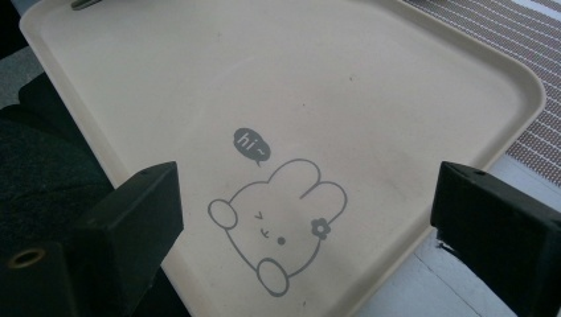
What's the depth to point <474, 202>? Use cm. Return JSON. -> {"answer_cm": 7.9}
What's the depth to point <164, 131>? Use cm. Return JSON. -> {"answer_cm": 20.7}
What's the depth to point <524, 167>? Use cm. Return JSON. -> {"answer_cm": 18.2}
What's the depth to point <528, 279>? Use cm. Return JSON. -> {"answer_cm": 6.3}
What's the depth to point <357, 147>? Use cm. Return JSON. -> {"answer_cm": 19.2}
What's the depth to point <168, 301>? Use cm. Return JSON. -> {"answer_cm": 15.5}
